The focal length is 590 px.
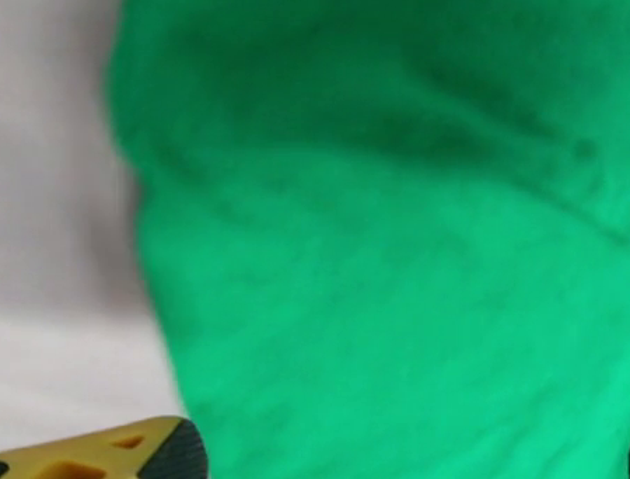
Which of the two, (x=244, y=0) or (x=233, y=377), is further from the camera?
(x=233, y=377)

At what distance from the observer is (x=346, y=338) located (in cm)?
12.8

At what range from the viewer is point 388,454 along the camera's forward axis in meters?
0.148

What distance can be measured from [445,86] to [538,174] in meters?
0.030

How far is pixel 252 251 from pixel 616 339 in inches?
4.16

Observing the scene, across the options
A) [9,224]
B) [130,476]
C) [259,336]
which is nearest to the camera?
[130,476]

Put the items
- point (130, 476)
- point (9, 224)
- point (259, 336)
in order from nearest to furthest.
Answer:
point (130, 476), point (9, 224), point (259, 336)

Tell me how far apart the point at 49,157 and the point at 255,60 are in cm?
4.2

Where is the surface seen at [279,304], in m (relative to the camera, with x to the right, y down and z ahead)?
(-0.007, 0.013, 0.121)

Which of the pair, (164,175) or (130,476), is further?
(164,175)

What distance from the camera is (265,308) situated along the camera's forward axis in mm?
121

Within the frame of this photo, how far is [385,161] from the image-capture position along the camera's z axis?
111 mm

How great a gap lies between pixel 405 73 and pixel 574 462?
0.144 metres

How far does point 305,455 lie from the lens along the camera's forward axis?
14.3 centimetres

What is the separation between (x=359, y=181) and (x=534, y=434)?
101 mm

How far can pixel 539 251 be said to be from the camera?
0.128 m

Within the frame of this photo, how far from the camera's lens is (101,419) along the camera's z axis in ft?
0.413

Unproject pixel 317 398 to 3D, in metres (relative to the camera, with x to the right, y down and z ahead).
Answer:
(0.000, 0.037, 0.135)

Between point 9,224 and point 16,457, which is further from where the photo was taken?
point 9,224

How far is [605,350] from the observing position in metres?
0.149

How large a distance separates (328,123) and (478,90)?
0.030 metres

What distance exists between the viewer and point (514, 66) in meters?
0.107

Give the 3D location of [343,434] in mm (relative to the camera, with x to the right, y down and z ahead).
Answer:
(6, 49, 142)
